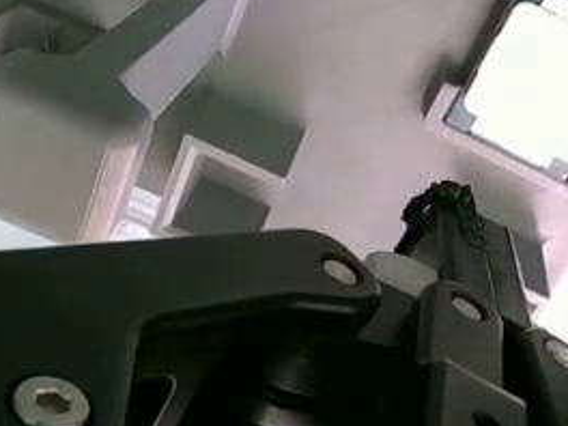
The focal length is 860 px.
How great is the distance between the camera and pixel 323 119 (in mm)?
296

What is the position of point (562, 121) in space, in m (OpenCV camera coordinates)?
(0.088, -0.029, 0.266)

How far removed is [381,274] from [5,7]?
7.56 inches

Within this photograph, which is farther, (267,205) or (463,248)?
(267,205)

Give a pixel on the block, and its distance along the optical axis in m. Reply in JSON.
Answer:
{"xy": [554, 82], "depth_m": 0.261}

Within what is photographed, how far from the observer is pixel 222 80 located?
296 mm

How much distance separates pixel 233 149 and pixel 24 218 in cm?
10.9

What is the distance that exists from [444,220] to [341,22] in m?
0.137

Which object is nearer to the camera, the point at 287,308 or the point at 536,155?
the point at 287,308

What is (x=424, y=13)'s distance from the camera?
0.275 meters

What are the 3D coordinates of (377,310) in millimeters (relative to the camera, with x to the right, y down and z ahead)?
(14, 14, 121)

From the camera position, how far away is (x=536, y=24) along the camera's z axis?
0.255m

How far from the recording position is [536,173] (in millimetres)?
278

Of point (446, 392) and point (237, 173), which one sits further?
point (237, 173)

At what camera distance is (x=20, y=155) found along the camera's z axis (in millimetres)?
161

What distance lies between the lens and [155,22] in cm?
20.3

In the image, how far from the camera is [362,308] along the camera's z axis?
0.372ft
